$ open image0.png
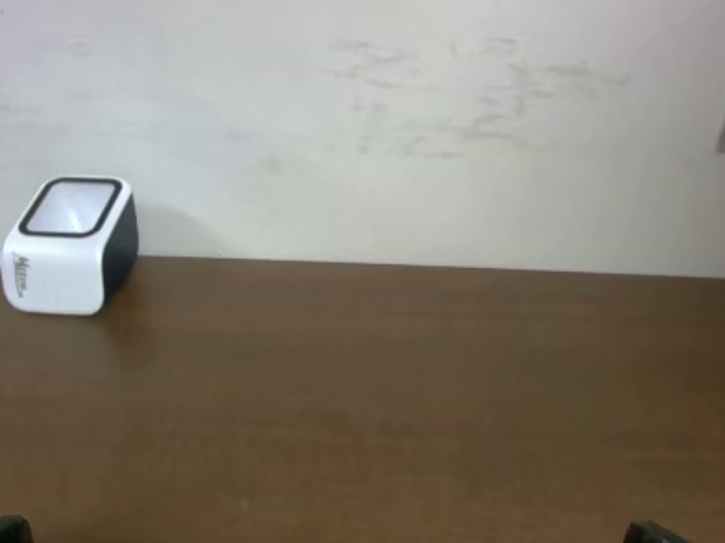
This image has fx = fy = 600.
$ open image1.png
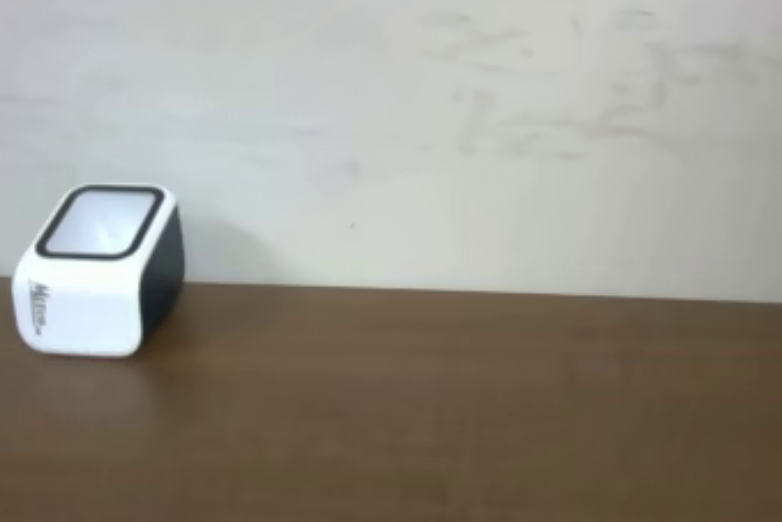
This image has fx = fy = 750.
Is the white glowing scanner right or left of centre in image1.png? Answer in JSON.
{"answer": "left"}

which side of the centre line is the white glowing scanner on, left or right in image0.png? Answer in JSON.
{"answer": "left"}

